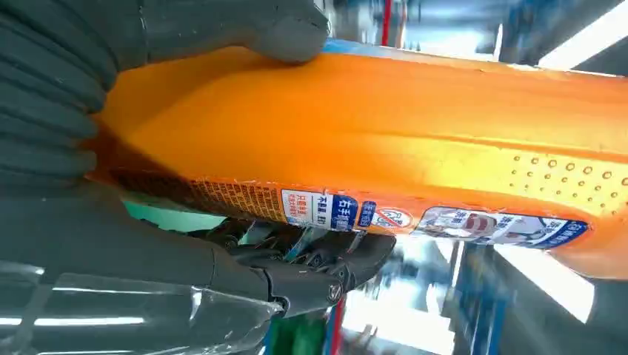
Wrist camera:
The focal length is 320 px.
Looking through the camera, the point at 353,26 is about one thousand fifty-seven millimetres away.
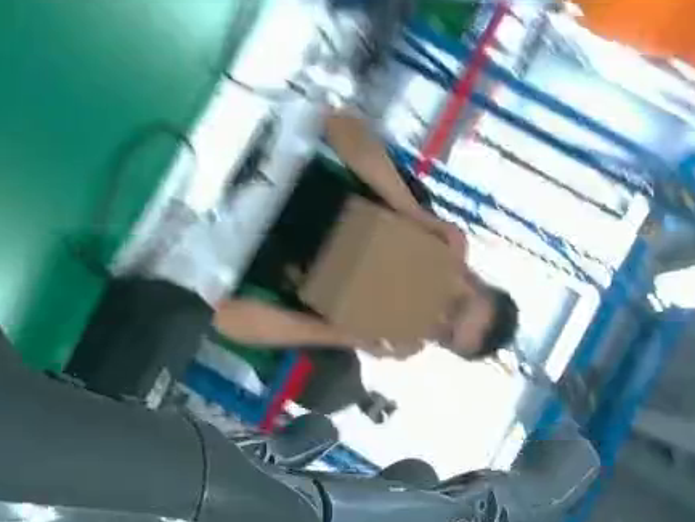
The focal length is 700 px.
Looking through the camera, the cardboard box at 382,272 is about one thousand two hundred thirty-seven millimetres away.
